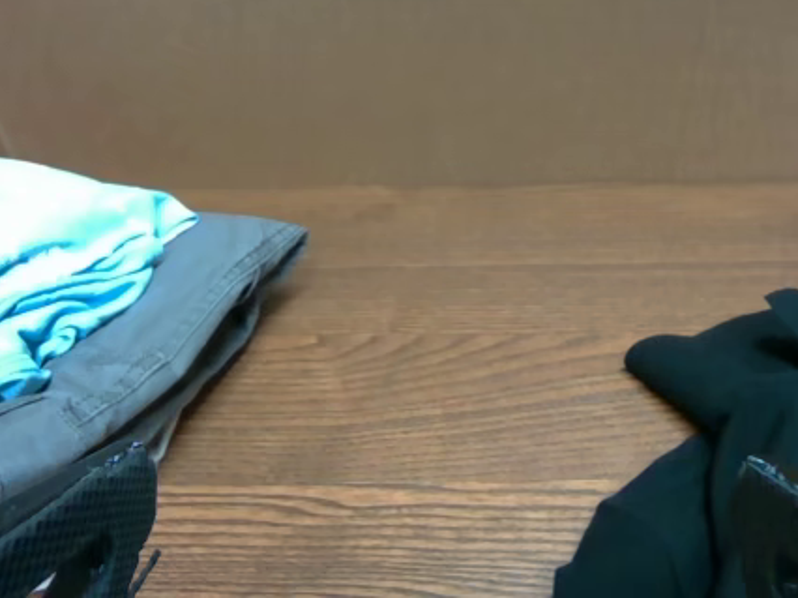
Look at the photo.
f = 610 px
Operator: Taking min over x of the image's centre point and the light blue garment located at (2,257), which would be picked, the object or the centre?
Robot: the object
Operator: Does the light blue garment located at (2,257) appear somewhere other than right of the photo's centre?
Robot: yes
